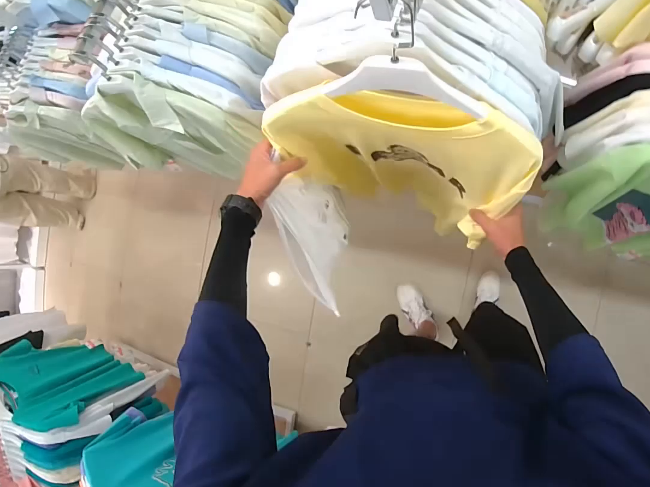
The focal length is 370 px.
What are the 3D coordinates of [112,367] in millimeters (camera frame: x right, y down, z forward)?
(-816, 426, 1155)

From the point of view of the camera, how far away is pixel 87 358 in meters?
1.15

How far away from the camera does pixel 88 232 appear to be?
213.7 centimetres

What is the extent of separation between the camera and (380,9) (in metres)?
0.27

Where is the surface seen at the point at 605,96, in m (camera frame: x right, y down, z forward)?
(0.433, -0.256, 0.435)

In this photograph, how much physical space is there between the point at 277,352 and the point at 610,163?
1509 millimetres

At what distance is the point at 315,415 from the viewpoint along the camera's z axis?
60.55 inches

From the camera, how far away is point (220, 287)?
0.47m

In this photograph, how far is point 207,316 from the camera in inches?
17.19

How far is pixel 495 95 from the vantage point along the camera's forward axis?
0.39 meters

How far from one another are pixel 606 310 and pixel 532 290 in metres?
1.13

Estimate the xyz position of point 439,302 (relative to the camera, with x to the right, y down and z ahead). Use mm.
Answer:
(450, 234, 1401)

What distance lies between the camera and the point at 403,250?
149.1cm

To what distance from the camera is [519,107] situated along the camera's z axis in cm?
40.4

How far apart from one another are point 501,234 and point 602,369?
0.26 m

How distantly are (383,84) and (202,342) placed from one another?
1.173 feet
